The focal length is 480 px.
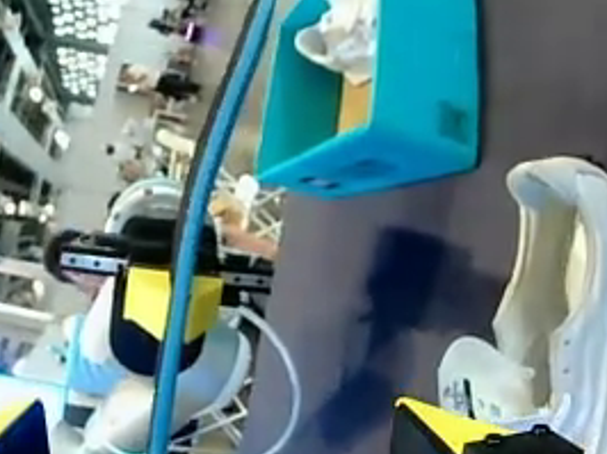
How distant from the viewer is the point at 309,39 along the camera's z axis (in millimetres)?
715

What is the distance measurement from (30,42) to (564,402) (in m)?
8.451

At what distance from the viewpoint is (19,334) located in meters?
5.546

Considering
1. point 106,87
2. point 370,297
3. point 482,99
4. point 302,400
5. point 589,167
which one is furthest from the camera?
point 106,87

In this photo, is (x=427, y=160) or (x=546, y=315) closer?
(x=546, y=315)

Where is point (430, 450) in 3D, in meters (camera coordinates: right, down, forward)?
(0.029, 0.048, 0.094)

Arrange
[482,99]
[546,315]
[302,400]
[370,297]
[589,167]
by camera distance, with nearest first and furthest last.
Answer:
[589,167], [546,315], [482,99], [370,297], [302,400]

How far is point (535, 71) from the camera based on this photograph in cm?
42.8

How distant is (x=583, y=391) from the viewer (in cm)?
24.0

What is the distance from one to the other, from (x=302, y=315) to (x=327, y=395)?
17.9cm

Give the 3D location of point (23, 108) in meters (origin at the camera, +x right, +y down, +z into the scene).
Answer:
(-4.486, -1.987, 6.706)

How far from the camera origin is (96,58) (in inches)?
273.65

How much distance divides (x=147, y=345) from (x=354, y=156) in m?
0.329

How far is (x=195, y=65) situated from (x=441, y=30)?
7021 mm

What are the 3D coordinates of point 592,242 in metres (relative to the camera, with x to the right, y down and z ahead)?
(0.180, 0.009, 0.259)

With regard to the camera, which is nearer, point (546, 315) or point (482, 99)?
point (546, 315)

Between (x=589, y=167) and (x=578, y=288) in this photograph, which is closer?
(x=589, y=167)

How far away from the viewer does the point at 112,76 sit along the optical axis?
265.65 inches

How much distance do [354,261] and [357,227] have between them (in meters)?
0.053

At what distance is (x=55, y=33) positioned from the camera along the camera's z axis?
665.1 cm

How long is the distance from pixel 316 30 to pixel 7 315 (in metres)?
6.353

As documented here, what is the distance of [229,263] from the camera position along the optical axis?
0.314 metres

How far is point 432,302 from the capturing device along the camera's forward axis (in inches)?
20.80
